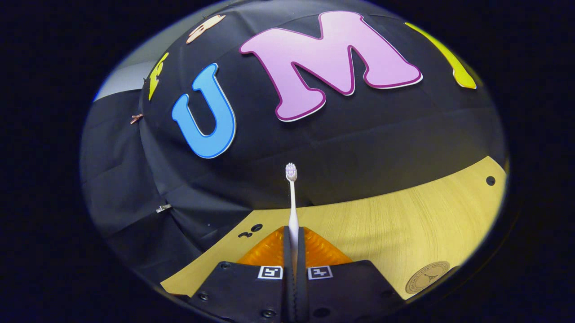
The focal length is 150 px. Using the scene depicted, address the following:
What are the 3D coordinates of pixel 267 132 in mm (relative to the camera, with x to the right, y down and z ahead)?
(-52, -97, 356)

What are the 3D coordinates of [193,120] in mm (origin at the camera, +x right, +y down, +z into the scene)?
(-325, -176, 398)

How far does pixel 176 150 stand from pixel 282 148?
52.3cm

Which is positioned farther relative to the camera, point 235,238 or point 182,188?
point 182,188

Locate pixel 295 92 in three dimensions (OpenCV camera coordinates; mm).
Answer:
(16, -181, 275)

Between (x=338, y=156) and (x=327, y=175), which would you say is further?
(x=327, y=175)

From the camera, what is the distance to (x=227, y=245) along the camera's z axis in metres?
0.41

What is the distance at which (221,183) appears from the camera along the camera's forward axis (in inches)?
21.12

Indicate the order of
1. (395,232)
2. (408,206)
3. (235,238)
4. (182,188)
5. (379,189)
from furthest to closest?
(182,188), (235,238), (379,189), (408,206), (395,232)

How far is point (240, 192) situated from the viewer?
547 millimetres

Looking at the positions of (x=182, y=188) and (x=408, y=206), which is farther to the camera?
(x=182, y=188)

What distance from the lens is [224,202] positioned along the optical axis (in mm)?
603

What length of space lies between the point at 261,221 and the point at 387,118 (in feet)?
1.81

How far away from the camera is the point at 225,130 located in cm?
38.4

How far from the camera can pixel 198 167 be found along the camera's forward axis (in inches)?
20.48

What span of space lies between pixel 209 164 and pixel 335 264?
0.54 m

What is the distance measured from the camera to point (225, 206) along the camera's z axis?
0.61 metres

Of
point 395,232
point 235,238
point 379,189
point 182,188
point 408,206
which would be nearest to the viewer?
point 395,232

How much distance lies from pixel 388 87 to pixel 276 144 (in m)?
0.32

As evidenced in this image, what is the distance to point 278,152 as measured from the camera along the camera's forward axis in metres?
0.38

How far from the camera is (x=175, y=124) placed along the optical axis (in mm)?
438

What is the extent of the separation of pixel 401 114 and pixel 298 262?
0.35 m

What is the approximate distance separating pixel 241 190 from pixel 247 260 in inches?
19.15
